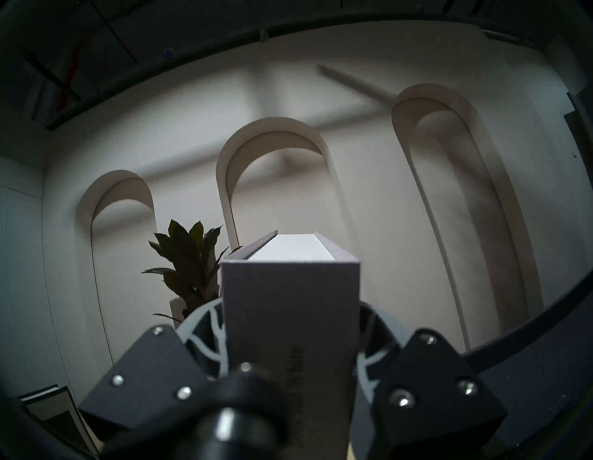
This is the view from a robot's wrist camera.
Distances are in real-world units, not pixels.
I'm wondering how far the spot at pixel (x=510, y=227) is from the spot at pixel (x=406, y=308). About 114.2 cm
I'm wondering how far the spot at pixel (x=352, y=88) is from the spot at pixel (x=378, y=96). About 20.4 cm
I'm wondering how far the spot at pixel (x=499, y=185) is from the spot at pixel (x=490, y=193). About 9.3 cm
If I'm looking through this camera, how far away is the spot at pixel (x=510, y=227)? About 149.4 cm
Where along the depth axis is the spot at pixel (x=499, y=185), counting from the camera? About 152.4 cm
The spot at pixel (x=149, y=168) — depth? About 156.5 cm
